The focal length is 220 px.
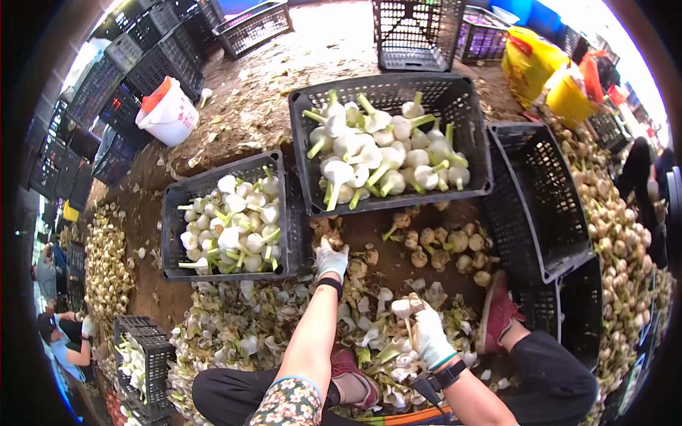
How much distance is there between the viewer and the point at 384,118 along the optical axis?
19.79 inches

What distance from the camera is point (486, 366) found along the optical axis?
0.524 m

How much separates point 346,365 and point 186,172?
864 millimetres

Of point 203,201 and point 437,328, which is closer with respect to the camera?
point 437,328

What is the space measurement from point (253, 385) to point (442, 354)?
328 mm

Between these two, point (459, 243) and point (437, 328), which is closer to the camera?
point (437, 328)

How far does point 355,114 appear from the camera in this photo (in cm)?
51.4

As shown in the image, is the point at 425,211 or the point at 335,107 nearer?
the point at 335,107

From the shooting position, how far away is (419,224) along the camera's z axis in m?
0.871

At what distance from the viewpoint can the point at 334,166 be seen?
0.437 meters

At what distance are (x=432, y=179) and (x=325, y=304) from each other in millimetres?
360

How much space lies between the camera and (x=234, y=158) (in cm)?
68.1

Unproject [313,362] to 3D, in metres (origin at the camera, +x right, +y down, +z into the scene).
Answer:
(-0.056, 0.212, 0.281)

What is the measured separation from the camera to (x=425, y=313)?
0.378m

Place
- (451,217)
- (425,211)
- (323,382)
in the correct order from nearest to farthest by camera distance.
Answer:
(323,382) → (451,217) → (425,211)

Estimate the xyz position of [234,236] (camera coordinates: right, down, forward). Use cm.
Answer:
(-27.7, 3.3, 47.3)

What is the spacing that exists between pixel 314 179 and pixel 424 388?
53.8 centimetres

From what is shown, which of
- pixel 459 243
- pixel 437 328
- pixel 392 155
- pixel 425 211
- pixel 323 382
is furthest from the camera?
pixel 425 211

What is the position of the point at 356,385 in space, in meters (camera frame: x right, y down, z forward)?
(0.016, 0.410, 0.440)

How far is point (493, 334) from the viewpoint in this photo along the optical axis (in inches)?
17.79

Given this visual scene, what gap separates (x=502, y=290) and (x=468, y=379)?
336 mm

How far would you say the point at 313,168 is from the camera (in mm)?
555

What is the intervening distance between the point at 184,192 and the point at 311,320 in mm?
574
